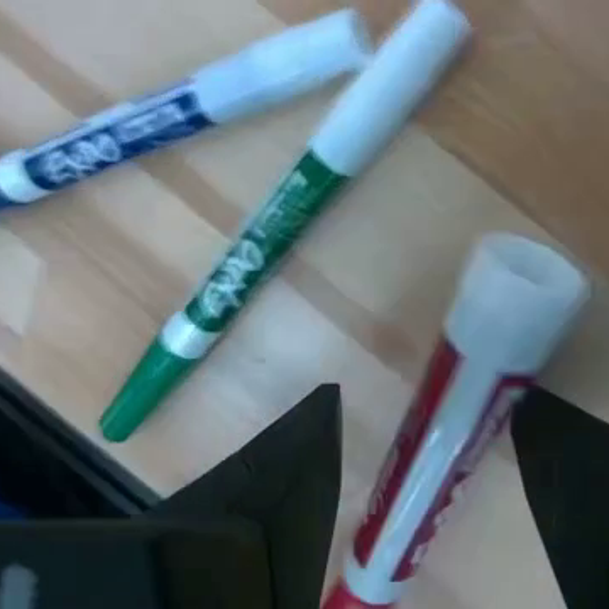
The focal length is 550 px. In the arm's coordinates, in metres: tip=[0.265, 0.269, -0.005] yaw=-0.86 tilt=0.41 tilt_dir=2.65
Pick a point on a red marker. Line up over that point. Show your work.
Red marker: at (521, 293)
Going straight down, the gripper lands at: (429, 400)
Offset right in the image ≈ 0.015 m
Offset up in the image ≈ 0.032 m
Image right, in the arm's axes = (cos(yaw), sin(yaw)) = (cos(-0.86), sin(-0.86)) = (0.652, -0.758)
Image up, in the arm's axes = (-sin(yaw), cos(yaw)) = (0.758, 0.652)
Move = offset right * image right + offset up * image up = 0.015 * (0.652, -0.758) + 0.032 * (0.758, 0.652) = (0.034, 0.009) m
New position = tip + move = (0.265, 0.269) + (0.034, 0.009) = (0.299, 0.278) m
Distance to move = sqrt(0.034^2 + 0.009^2) = 0.035 m
Lined up to begin with (within 0.02 m)? 0.035 >= 0.02, so no
